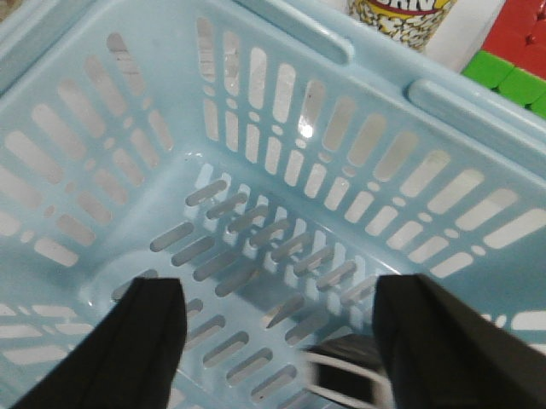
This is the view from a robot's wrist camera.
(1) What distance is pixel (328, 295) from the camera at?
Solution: roughly 33.7 cm
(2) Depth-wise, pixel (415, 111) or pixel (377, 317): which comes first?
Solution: pixel (377, 317)
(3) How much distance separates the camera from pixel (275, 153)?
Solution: roughly 31.6 cm
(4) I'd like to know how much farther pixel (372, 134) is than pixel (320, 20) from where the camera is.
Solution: roughly 3.5 cm
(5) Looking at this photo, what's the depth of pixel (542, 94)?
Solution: roughly 32.2 cm
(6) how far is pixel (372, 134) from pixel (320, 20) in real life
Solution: roughly 6.9 cm
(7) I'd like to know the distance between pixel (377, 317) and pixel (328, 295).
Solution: roughly 23.1 cm
